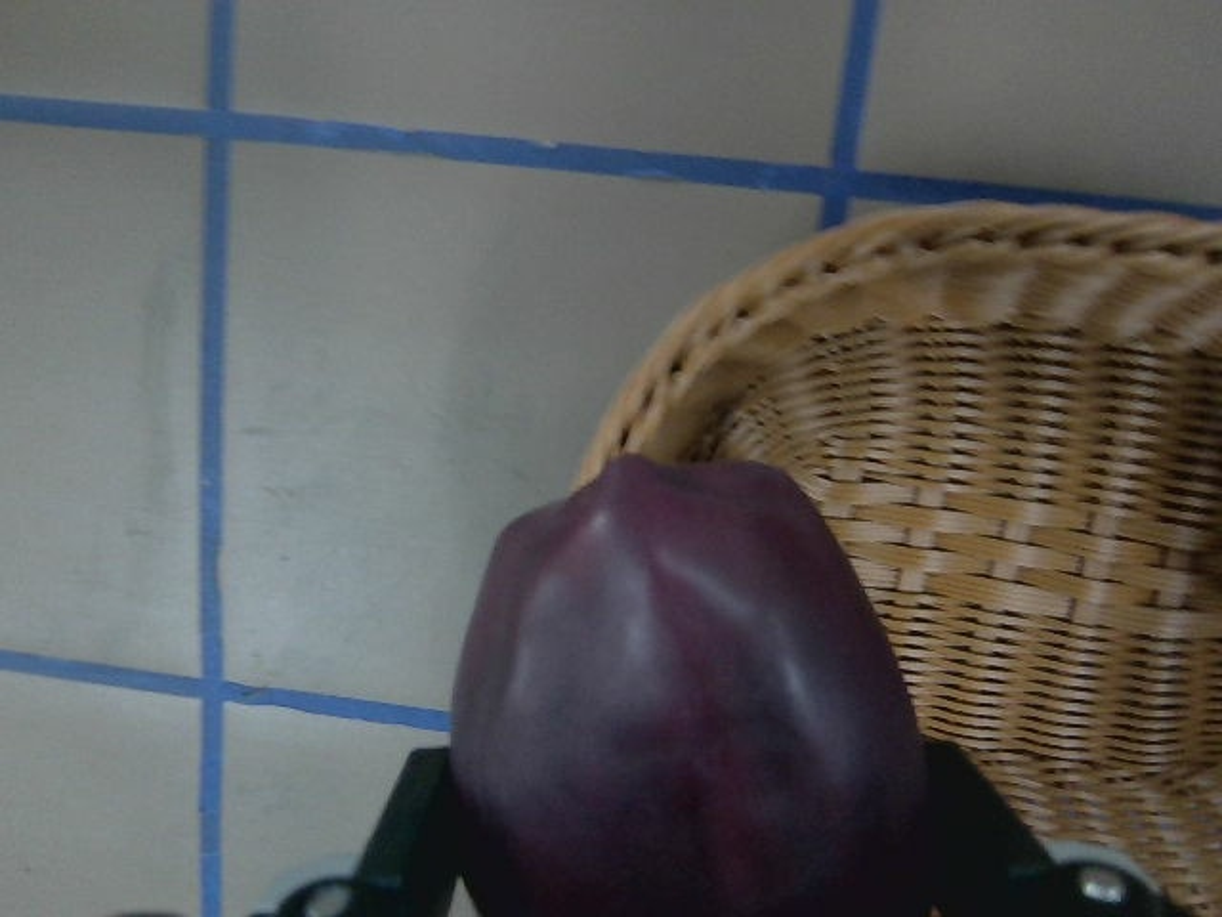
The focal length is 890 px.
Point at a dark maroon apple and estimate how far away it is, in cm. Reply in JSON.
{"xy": [684, 740], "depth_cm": 12.7}
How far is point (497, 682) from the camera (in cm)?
13.8
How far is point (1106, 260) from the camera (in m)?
0.259
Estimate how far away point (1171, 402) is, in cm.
32.1
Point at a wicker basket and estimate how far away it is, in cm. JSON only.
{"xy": [986, 381], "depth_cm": 32.4}
